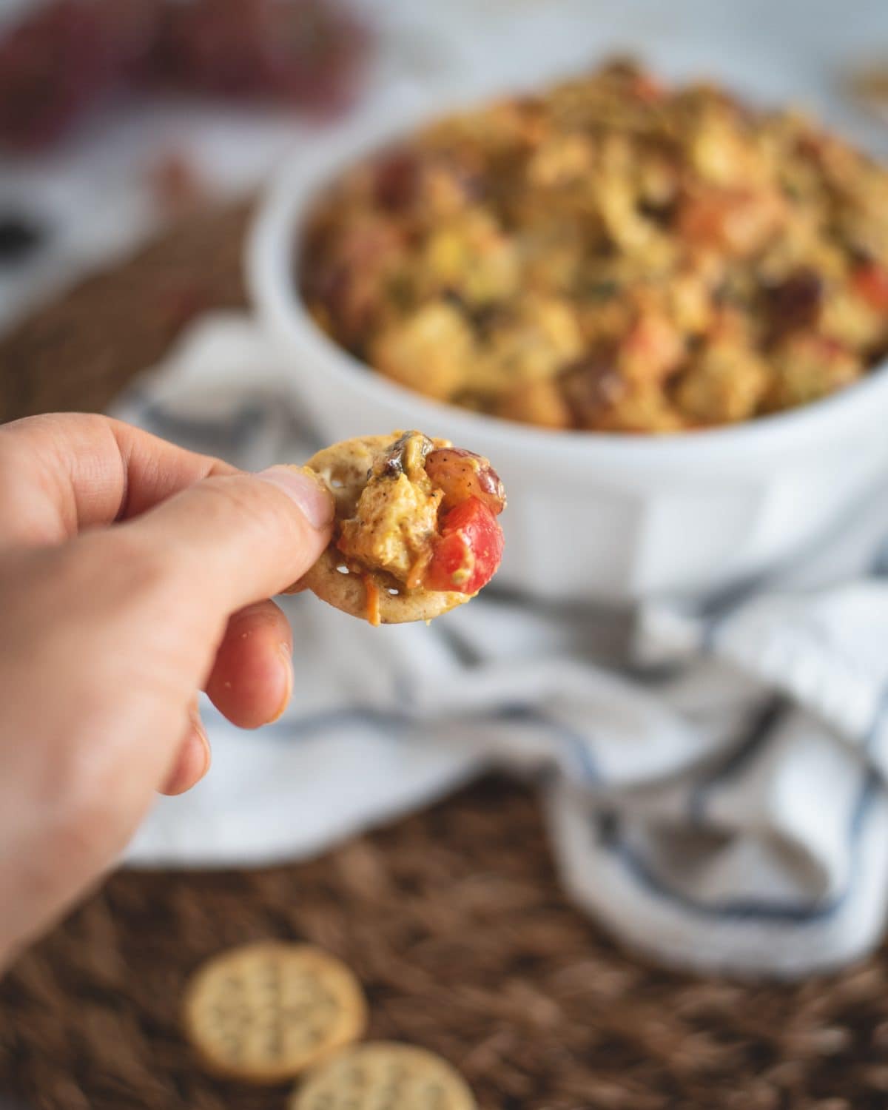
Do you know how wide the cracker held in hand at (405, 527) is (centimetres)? 4.6 centimetres
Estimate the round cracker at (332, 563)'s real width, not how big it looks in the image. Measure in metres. 0.044 metres
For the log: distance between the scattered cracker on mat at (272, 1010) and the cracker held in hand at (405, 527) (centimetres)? 23.1 centimetres
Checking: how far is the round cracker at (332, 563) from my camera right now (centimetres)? 40.5 centimetres
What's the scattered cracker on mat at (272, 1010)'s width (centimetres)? 4.3 centimetres
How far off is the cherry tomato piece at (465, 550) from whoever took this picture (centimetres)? 38.5 centimetres
